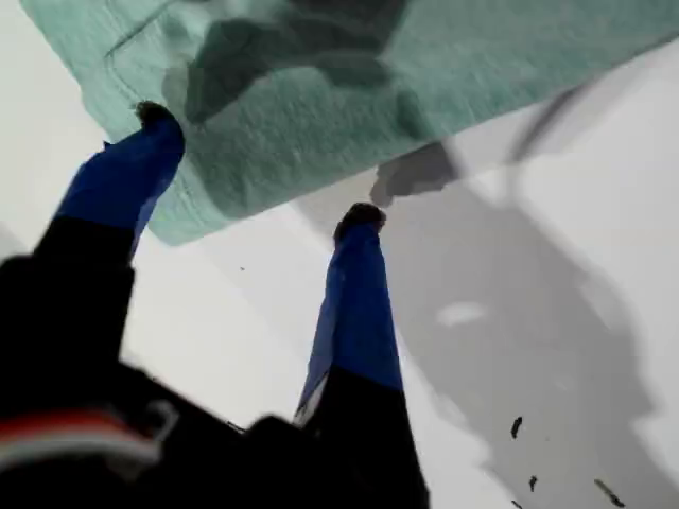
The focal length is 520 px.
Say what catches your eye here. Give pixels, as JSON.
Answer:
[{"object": "tshirt", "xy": [350, 95]}]

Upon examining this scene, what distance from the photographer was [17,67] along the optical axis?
0.174 meters

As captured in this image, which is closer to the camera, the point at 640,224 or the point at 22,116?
the point at 640,224

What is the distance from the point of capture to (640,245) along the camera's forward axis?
135 millimetres

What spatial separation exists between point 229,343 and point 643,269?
159 mm

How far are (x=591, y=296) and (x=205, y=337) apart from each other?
0.156 meters

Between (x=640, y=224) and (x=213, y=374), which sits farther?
(x=213, y=374)

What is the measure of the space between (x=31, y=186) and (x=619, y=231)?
0.210m

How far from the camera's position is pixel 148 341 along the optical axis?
0.250 m

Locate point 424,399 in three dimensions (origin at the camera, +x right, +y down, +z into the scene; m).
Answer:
(0.035, 0.057, 0.205)

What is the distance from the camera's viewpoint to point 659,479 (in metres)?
0.184

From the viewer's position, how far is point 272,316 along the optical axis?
0.207m

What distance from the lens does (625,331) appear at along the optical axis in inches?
6.00

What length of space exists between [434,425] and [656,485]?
0.260ft

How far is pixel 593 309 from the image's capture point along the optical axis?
152mm

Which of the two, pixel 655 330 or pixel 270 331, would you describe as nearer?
pixel 655 330

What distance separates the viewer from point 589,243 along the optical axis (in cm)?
14.0

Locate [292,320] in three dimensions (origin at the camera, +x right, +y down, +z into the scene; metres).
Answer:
(-0.017, 0.026, 0.205)
